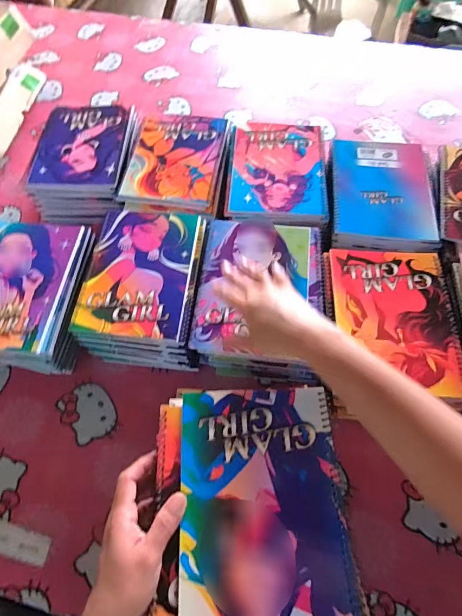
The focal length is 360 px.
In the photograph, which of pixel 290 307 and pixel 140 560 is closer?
pixel 140 560

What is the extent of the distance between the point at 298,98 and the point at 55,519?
0.902 metres

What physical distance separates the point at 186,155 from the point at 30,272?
0.310 meters

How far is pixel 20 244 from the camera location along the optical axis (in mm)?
514

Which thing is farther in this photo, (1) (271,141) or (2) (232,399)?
(1) (271,141)

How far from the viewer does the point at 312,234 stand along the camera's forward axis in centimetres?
52.5

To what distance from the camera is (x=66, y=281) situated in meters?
0.494

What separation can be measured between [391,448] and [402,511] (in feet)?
0.628

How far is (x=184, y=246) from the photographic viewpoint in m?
0.513

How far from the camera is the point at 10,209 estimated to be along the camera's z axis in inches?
26.10

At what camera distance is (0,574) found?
0.437 m

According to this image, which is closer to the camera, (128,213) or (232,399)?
(232,399)

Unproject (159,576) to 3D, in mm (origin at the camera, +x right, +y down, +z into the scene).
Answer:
(-62, 227, 318)

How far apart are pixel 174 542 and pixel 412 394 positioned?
0.808ft

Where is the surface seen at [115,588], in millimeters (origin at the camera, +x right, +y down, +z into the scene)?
(-93, 221, 295)

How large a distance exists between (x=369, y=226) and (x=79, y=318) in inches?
16.90

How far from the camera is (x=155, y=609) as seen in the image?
0.316 m

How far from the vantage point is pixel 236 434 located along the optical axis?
36.6 cm

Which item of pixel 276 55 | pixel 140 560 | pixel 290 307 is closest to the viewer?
pixel 140 560

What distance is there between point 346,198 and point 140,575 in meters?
0.521

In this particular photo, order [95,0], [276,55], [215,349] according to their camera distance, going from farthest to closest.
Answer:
1. [95,0]
2. [276,55]
3. [215,349]

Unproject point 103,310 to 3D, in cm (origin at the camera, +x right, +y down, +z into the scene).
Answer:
(-17.1, 0.1, 47.1)

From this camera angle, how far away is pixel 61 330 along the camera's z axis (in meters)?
0.476
